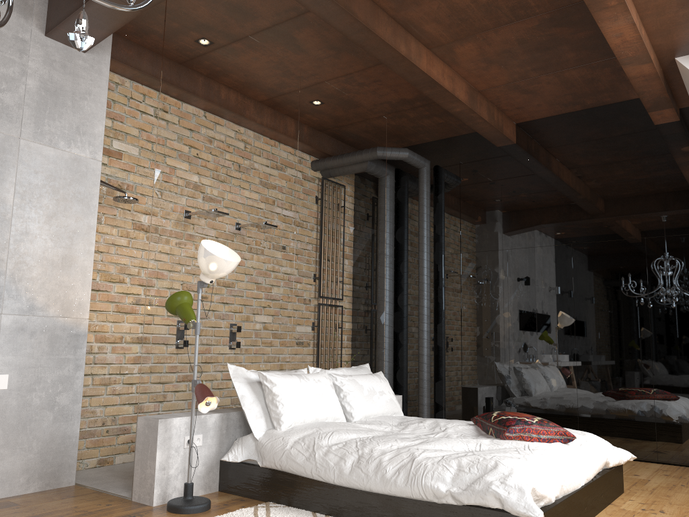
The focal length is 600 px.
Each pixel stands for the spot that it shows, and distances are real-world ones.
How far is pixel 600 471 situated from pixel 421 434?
114 centimetres

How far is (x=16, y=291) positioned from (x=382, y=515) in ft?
8.57

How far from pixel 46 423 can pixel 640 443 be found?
4.83 m

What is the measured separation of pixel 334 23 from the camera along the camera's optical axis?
13.4 ft

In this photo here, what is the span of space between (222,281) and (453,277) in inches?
123

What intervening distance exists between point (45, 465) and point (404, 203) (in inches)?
184

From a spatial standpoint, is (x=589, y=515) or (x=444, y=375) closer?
(x=589, y=515)

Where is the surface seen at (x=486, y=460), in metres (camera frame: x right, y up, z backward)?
(0.71, -1.01, -2.98)

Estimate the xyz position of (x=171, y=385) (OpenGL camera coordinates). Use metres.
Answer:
(-1.13, -0.83, -3.89)

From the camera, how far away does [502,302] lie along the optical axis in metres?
6.25

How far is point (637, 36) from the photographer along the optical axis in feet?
13.3

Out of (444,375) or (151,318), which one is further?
(444,375)

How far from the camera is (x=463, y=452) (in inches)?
130

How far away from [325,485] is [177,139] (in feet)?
8.00

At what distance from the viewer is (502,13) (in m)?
4.34

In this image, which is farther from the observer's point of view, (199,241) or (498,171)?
(498,171)

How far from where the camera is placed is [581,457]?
3520mm

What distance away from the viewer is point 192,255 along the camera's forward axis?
13.5 feet

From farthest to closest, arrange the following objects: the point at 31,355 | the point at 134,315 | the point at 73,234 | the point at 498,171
the point at 498,171
the point at 134,315
the point at 73,234
the point at 31,355

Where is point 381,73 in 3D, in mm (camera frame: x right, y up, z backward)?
(333, 1649, -5327)

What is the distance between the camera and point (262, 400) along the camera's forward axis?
3.97 metres

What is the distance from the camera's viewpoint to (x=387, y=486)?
123 inches

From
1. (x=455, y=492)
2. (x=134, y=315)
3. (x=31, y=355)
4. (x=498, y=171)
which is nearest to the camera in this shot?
(x=455, y=492)
